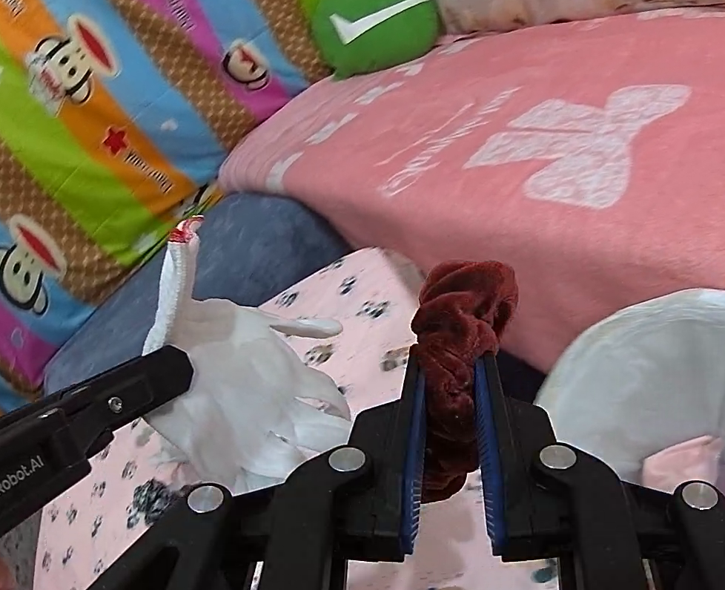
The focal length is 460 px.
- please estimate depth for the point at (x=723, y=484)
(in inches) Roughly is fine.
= 13
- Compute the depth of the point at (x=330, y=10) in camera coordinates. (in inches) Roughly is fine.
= 44
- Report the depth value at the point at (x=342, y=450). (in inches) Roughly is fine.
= 3
